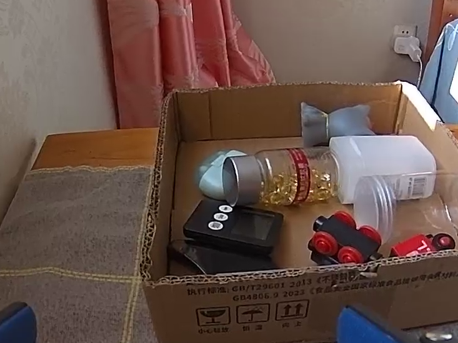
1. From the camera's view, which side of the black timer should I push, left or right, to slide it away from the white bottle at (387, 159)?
right
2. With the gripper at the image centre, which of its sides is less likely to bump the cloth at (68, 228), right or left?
right
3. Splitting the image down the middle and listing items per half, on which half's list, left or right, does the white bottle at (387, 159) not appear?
left
